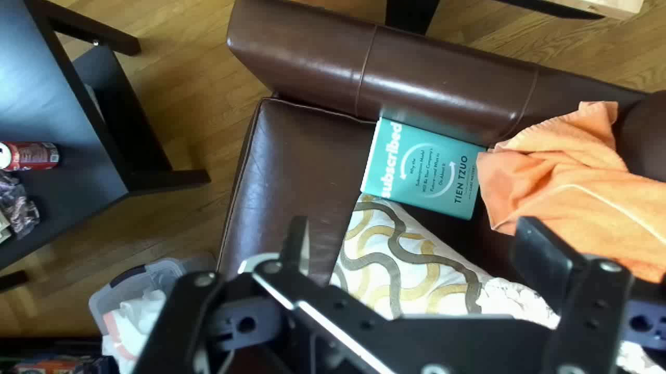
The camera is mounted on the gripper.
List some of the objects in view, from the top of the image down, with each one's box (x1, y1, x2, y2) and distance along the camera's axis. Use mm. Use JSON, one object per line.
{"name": "brown leather couch", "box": [219, 0, 666, 283], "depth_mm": 666}
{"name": "black table", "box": [0, 0, 210, 269], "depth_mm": 924}
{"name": "orange towel", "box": [477, 102, 666, 282], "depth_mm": 567}
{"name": "teal book", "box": [361, 118, 485, 220], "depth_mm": 795}
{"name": "red soda can", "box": [0, 141, 59, 171], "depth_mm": 801}
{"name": "clear plastic wrapper", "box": [0, 171, 40, 239], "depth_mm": 920}
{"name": "clear plastic bin", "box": [88, 254, 215, 335], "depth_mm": 1127}

